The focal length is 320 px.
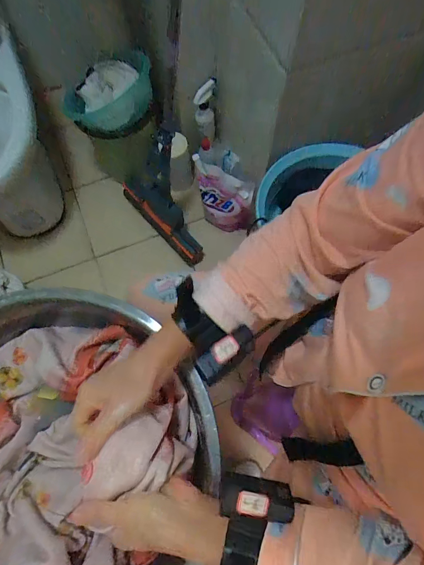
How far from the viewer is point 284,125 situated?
755 millimetres

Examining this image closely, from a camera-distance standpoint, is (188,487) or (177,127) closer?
(188,487)

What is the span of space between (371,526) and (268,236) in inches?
11.56

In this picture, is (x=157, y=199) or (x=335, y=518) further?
(x=157, y=199)

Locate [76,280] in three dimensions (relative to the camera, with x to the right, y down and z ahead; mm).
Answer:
(-510, -7, 1219)

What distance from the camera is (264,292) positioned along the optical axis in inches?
13.55

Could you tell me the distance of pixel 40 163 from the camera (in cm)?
109.1

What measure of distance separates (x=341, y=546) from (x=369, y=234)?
0.280 m

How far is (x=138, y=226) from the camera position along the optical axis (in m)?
1.188

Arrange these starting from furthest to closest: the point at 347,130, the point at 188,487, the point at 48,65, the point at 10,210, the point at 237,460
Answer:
1. the point at 10,210
2. the point at 48,65
3. the point at 347,130
4. the point at 237,460
5. the point at 188,487

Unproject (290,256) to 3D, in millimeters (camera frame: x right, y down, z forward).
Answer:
(82, -27, 335)

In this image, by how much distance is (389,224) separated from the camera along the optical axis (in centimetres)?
26.0

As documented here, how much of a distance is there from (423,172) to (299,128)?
623 millimetres

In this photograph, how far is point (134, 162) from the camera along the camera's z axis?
1067 millimetres

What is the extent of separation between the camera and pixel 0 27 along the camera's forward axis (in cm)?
91.0

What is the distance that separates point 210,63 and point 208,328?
2.603ft

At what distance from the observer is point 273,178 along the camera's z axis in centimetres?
82.8

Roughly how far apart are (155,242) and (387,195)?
1.009 metres

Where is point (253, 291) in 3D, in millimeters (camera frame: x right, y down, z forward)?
(43, 9, 341)

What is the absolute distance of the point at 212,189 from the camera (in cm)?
105.3

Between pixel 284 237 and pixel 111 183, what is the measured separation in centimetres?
98.8

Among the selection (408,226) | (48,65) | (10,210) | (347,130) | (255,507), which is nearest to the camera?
(408,226)

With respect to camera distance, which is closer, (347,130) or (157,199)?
(347,130)
